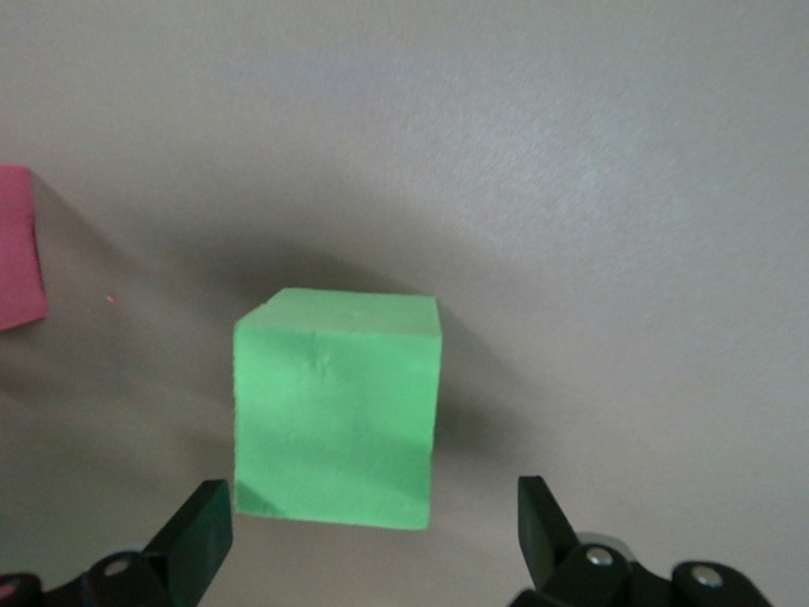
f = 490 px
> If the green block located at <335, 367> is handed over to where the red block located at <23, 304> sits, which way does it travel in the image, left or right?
left
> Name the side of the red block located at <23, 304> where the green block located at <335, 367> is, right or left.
right
